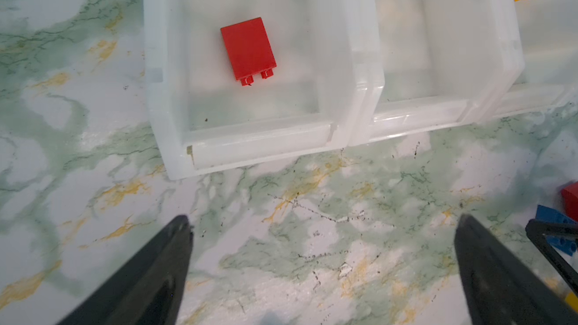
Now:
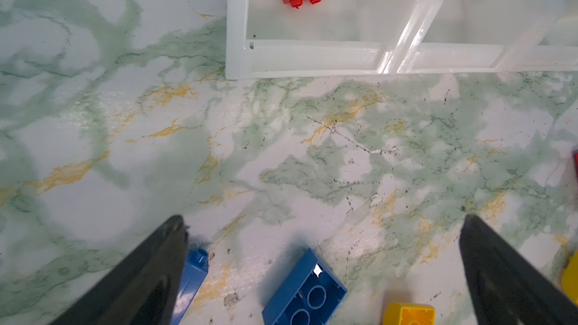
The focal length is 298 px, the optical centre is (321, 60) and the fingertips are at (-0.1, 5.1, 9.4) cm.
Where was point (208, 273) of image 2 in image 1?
out of view
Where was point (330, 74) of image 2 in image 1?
[279, 157]
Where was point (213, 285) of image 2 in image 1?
out of view
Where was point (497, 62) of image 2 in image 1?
[462, 116]
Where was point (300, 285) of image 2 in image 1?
out of view
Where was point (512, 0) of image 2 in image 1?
[472, 53]
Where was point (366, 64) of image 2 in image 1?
[318, 143]
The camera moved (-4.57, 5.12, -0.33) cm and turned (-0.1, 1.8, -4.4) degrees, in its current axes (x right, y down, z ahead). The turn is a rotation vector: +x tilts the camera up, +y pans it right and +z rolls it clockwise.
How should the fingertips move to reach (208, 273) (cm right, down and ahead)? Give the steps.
In image 1: out of view, so can't triangulate
Estimated depth ≈ 18.3 cm
Right of the camera ≈ -7.0 cm
Down from the camera ≈ 12.3 cm
Offset = (right, down, depth) - fingertips = (-7.0, 12.3, 18.3) - (-0.1, 5.1, 9.4) = (-6.9, 7.2, 8.9) cm
Between the fingers? no
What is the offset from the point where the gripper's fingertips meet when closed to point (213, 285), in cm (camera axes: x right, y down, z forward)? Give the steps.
In image 1: out of view, so can't triangulate
Estimated depth ≈ 19.6 cm
Right of the camera ≈ -7.2 cm
Down from the camera ≈ 13.9 cm
Offset = (right, down, depth) - fingertips = (-7.2, 13.9, 19.6) - (-0.1, 5.1, 9.4) = (-7.1, 8.8, 10.2) cm
Between the fingers? no
